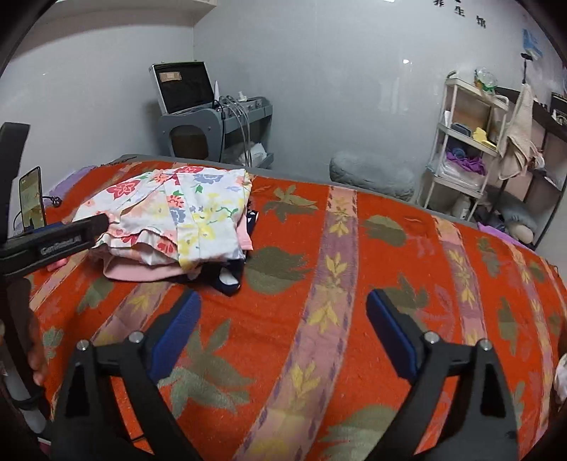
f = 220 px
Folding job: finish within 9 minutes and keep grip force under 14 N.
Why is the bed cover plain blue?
It isn't; it's orange-red with a leafy pattern.
What's the camera depth reading for point <299, 267>?
28.8 cm
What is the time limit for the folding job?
9 minutes
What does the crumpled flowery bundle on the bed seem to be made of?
It seems to be made of soft fabric.
What depth would a depth sensor at the camera report for point <379, 351>?
19.4 cm
please estimate depth for the folded clothes at <177, 212>
26.8 cm
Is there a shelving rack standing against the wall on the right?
Yes, there is.
